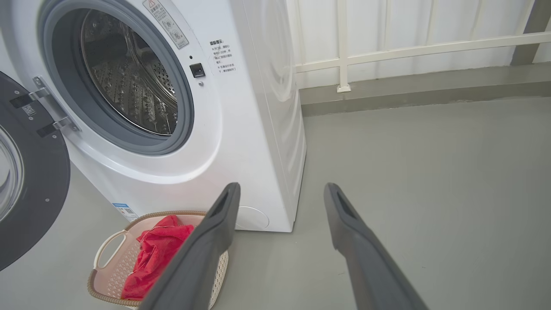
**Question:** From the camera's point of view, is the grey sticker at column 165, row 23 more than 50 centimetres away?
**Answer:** no

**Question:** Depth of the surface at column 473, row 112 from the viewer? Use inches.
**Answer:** 32.6 inches

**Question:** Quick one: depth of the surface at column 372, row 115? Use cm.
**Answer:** 99.0 centimetres

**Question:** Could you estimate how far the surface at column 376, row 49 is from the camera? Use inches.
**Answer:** 38.5 inches

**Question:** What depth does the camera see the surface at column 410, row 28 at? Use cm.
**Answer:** 90.4 centimetres

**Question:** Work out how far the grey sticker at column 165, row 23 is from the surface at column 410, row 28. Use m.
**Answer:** 1.035 metres

